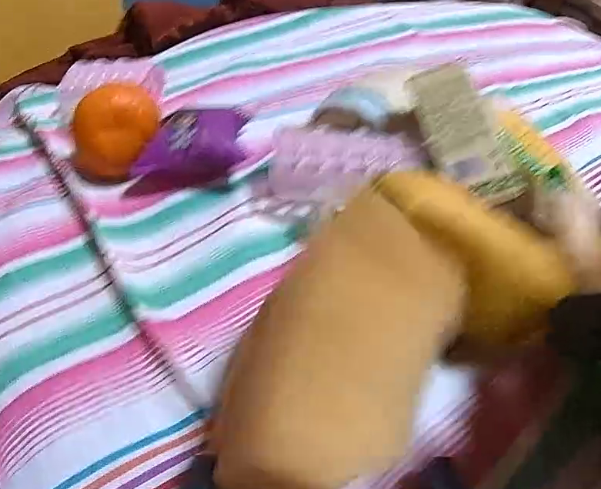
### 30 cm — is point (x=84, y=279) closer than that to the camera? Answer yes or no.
yes

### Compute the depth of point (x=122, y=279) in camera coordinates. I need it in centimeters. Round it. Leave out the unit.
17

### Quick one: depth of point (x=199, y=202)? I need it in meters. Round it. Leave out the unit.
0.21

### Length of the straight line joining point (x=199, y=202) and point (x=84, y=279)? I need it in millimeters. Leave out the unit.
64

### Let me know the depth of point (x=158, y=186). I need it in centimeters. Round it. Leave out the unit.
22

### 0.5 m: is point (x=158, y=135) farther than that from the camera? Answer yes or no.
no

